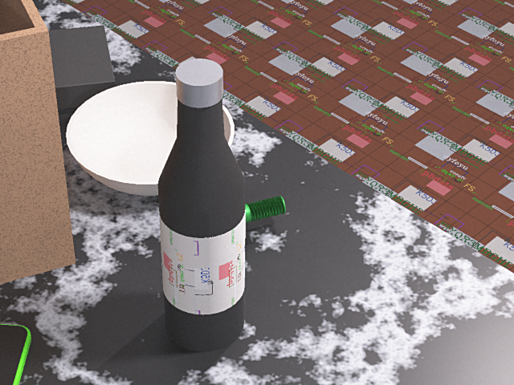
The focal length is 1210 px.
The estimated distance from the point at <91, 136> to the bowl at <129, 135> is 0.038 m.
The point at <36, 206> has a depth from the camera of 0.912 m.
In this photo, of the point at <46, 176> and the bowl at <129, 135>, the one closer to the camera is the point at <46, 176>.
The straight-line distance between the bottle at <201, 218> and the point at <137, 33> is 2.018 m.
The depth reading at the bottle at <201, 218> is 0.809 m.
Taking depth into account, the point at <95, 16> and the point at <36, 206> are 1.972 m apart.
